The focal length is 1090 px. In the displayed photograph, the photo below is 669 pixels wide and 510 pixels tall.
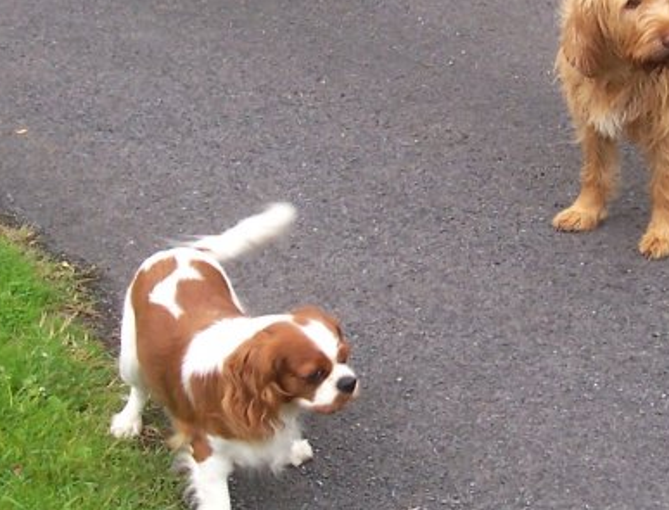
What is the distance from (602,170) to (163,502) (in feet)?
8.19

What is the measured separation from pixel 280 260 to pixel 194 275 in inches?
45.7

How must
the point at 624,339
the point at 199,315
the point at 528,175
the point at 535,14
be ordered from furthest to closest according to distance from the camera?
the point at 535,14 → the point at 528,175 → the point at 624,339 → the point at 199,315

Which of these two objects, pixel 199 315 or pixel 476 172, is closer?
pixel 199 315

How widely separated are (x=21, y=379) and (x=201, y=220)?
1323 mm

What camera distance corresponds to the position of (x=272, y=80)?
6.40 m

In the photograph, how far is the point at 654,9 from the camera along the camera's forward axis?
13.6 ft

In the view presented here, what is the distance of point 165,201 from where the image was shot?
205 inches

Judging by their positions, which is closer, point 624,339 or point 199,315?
point 199,315

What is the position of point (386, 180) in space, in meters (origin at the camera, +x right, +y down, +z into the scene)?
(0.25, -0.37, 5.35)

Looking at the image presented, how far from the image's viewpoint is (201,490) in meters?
3.38

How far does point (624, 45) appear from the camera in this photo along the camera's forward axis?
424 cm

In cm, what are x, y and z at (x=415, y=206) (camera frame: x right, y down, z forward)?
(38, -23, 513)

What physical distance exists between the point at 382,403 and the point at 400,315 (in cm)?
53

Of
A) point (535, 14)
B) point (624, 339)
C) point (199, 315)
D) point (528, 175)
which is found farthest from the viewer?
point (535, 14)

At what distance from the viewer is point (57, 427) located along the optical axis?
378cm

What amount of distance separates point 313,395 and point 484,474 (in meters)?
0.85

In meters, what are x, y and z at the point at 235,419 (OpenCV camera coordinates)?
(-0.28, 0.47, 3.15)

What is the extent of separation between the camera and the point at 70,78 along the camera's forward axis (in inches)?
254

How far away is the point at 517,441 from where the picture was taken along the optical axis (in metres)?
3.77

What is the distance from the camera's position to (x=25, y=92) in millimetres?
6295

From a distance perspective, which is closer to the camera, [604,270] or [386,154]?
[604,270]

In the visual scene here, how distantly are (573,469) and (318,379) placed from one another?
1.07m
